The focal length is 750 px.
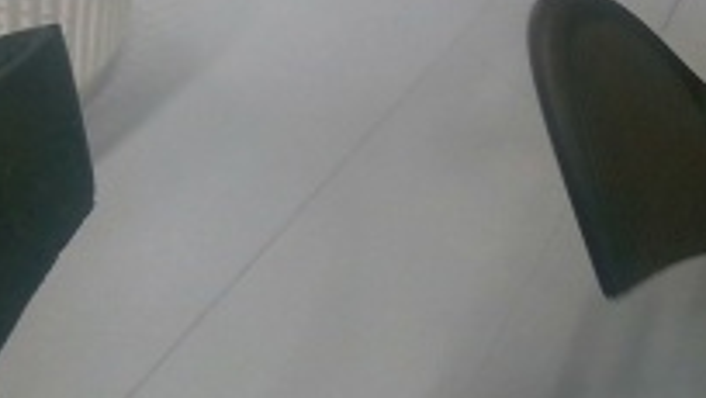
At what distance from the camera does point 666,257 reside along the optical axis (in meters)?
0.120

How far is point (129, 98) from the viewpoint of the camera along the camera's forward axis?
0.977 feet

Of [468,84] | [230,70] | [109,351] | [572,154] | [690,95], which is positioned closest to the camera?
[572,154]

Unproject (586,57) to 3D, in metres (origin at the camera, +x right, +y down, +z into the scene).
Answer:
(0.037, -0.022, 0.114)

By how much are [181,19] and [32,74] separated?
10.24 inches

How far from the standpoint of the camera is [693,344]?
1.093 feet

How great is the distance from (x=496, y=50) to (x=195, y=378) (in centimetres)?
22.9

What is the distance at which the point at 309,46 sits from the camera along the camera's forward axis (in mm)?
344

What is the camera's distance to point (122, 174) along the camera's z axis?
0.281m

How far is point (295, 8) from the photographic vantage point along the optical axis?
1.154 ft

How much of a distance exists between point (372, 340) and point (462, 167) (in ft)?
0.316

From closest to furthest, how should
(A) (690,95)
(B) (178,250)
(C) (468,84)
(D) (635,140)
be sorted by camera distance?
(D) (635,140) → (A) (690,95) → (B) (178,250) → (C) (468,84)

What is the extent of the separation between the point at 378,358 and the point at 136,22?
17.0cm

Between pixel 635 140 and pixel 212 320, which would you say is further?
pixel 212 320

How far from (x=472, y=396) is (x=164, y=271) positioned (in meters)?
0.120

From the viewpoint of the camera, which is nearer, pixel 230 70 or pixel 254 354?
pixel 254 354

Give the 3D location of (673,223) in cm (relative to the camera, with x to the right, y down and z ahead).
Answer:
(5.7, 0.4, 13.0)

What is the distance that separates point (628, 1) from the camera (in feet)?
1.498

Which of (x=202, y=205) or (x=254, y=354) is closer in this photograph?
(x=254, y=354)

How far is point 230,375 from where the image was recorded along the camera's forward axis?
10.16 inches

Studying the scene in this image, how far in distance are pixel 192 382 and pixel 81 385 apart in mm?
33

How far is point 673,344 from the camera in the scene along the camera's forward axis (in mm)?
329

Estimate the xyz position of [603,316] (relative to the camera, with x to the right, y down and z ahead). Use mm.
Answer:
(108, 50, 322)
